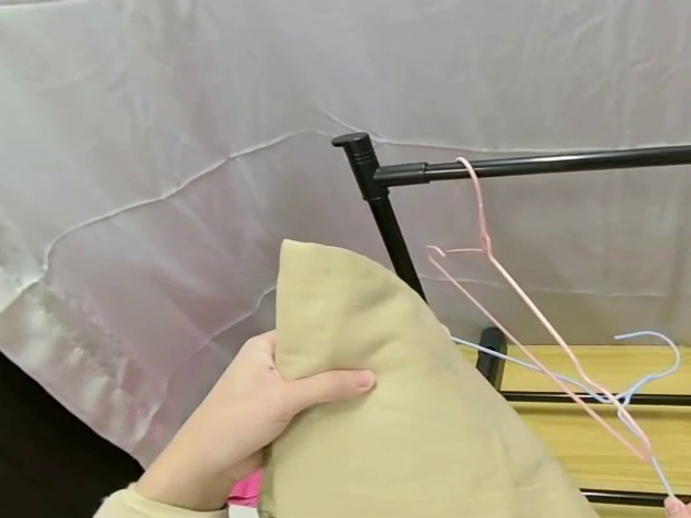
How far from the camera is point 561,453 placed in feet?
2.25

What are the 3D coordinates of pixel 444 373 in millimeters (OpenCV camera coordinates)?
(72, 93, 381)

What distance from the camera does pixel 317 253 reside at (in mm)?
367

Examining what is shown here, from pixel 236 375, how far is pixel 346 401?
7.3 cm

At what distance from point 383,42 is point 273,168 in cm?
25.2

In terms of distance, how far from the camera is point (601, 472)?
0.62 m

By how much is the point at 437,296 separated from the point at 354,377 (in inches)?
17.06

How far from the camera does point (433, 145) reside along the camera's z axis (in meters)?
0.64

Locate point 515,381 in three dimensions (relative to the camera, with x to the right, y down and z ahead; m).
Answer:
(0.257, 0.208, 0.771)

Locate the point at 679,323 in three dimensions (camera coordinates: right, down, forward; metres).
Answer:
(0.479, 0.101, 0.677)

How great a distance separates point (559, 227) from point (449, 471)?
1.375ft

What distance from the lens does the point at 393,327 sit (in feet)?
1.23

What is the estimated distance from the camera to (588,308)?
0.72 metres

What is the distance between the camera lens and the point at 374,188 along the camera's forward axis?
46.7cm

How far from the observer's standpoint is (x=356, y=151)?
450mm

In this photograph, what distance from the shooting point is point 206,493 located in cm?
35.4
